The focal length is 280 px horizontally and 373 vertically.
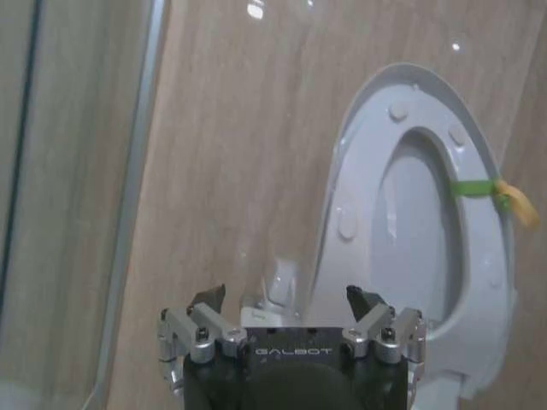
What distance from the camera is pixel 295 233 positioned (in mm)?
837

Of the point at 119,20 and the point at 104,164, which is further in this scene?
the point at 104,164

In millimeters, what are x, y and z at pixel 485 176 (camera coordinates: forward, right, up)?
(552, 421, 42)

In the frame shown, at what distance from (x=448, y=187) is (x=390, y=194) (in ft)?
0.40

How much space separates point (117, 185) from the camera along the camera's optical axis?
2.349 ft

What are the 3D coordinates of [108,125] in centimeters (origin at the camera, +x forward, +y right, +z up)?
(61.3, -36.7, 13.0)

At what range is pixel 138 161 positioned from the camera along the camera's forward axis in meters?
0.77

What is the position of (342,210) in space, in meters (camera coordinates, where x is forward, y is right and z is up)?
(0.490, 0.117, -0.008)

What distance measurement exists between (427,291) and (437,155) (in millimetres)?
214

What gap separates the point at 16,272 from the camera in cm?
39.4

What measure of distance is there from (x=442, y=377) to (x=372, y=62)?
25.22 inches

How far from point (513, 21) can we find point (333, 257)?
2.934ft

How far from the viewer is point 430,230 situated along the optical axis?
58.2 centimetres

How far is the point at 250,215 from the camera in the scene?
81.9 centimetres

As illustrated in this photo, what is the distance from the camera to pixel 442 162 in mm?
571

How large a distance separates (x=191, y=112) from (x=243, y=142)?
155 millimetres

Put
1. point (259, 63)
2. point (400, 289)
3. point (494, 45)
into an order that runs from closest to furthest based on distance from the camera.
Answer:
point (400, 289), point (259, 63), point (494, 45)

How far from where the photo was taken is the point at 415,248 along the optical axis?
22.73 inches

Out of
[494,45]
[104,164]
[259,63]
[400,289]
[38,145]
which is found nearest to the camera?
[38,145]

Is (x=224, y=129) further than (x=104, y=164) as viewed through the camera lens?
Yes

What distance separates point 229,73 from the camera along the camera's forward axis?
2.582 feet

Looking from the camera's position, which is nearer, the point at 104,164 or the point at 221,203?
the point at 104,164

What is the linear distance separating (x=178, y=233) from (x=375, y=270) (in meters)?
0.54
